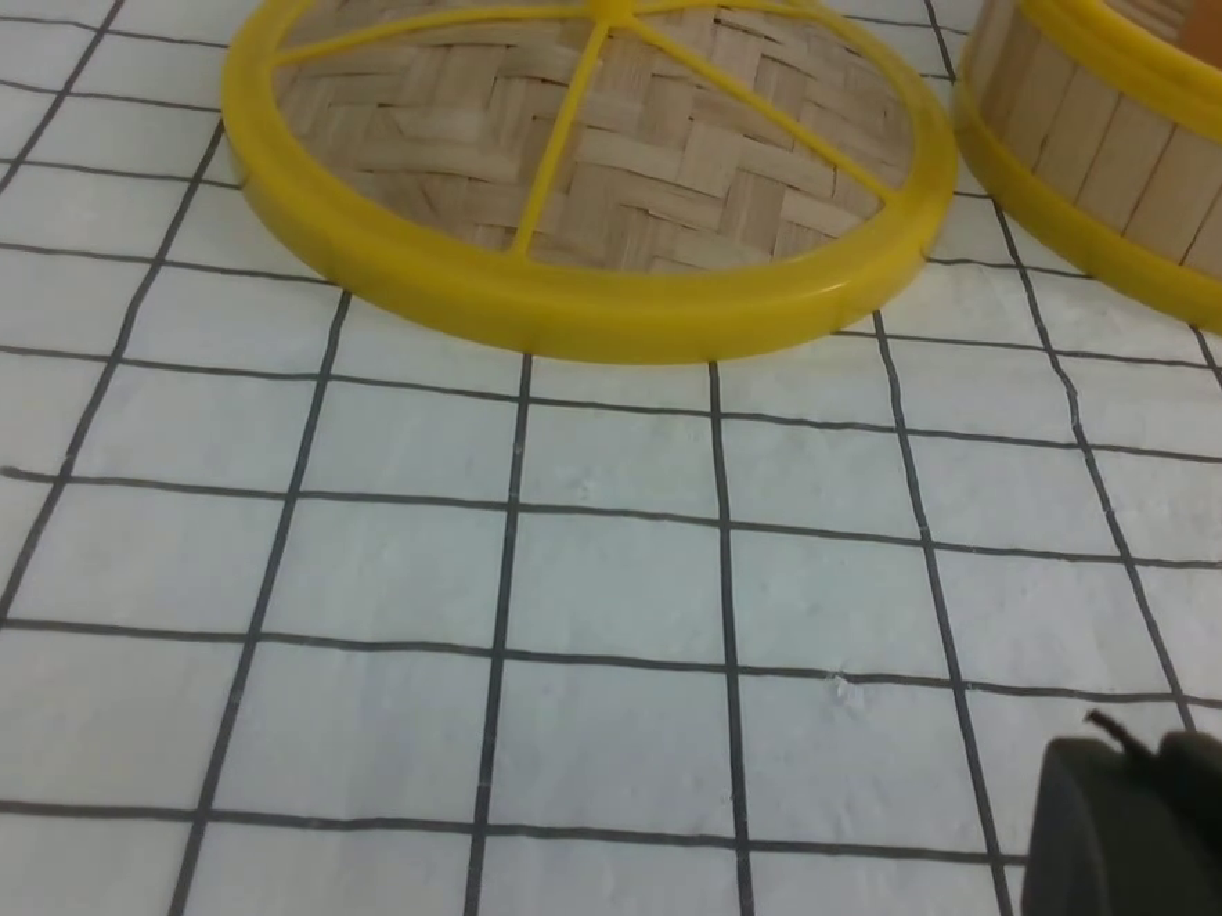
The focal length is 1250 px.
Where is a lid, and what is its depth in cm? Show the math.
Position in the image: (587, 154)
Opposite edges: (242, 181), (954, 181)
Size in the image = 954 - 242 = 712 px
True size ≈ 20.3 cm
Distance = focal length * true size / size in the image = 1250 * 20.3 / 712 = 35.6 cm
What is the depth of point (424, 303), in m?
0.315
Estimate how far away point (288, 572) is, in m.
0.259
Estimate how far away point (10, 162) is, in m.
0.345
